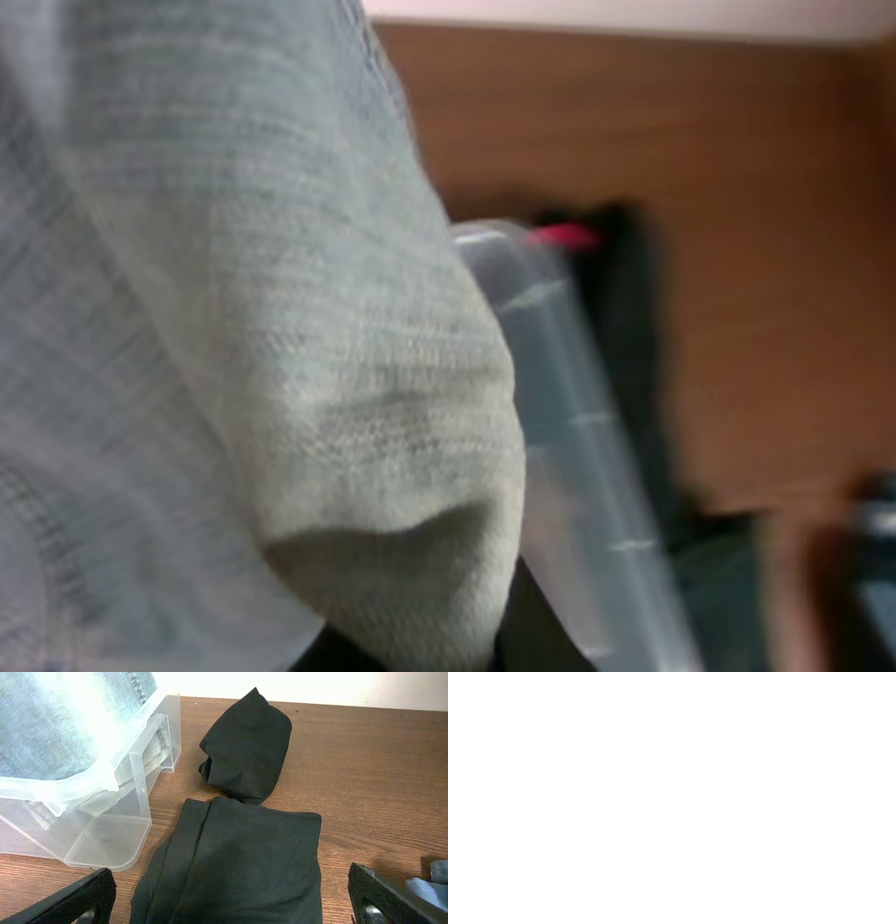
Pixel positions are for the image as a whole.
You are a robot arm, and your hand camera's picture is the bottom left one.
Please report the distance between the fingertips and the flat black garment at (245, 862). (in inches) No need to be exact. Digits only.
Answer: 5
